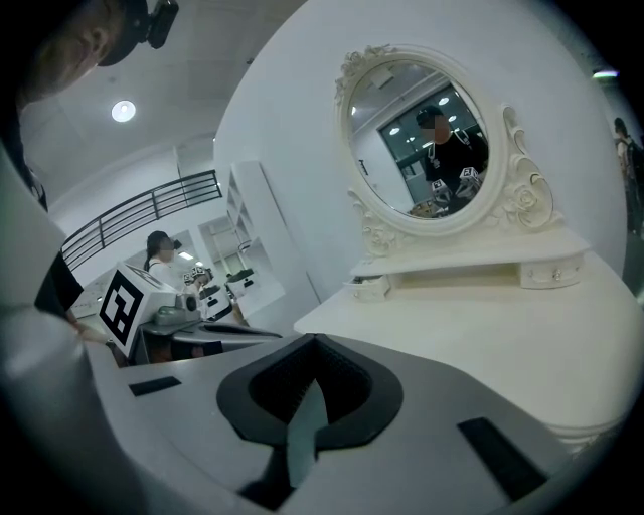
**How far off is the spot at pixel <317, 178> from whoever took this picture?
1. 765 mm 2. 1181 mm 3. 1825 mm 4. 495 mm**
1

**In this picture, how far from the camera is the drawer near <369, 287>?
1. 983 mm 2. 496 mm**
2

**Which object, the spot at pixel <240, 306> or the spot at pixel <359, 132>, has more distance to the camera?
1. the spot at pixel <359, 132> 2. the spot at pixel <240, 306>**
2

**So which is further, the spot at pixel <218, 208> or the spot at pixel <396, 343>?
1. the spot at pixel <218, 208> 2. the spot at pixel <396, 343>**
1

